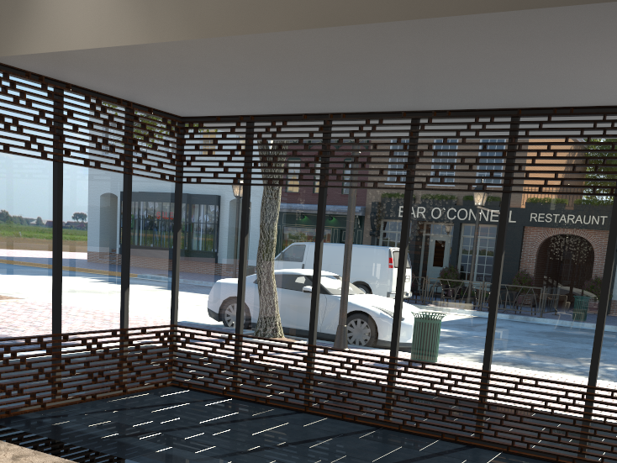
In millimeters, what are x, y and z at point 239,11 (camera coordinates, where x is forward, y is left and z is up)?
(4676, 408, 1273)

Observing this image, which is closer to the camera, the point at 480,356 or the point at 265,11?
the point at 265,11

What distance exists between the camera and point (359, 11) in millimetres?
4265

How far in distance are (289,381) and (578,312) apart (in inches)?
109

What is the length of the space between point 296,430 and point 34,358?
7.81 ft

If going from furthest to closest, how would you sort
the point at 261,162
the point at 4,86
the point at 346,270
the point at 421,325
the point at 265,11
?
1. the point at 261,162
2. the point at 346,270
3. the point at 421,325
4. the point at 4,86
5. the point at 265,11

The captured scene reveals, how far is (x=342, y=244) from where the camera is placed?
270 inches

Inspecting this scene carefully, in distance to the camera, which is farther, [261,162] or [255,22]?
[261,162]

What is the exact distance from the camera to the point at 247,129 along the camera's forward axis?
7.44 m

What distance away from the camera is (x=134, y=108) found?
720 cm

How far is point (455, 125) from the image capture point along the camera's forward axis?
6.36 m

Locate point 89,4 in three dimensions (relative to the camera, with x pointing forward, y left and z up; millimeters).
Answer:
(5310, 1464, 1479)

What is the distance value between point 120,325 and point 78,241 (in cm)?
96

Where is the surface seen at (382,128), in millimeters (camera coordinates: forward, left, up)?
(6726, -654, 887)

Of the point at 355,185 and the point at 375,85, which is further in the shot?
the point at 355,185

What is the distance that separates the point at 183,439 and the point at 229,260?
2309 mm

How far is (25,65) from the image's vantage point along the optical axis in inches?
236

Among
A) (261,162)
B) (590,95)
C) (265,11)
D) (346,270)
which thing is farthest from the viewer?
(261,162)

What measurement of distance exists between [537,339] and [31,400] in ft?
14.2

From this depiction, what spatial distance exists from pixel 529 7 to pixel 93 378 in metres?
4.94

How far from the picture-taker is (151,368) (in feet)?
24.4

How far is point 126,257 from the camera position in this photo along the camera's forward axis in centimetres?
719

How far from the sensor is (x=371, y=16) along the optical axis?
13.9ft
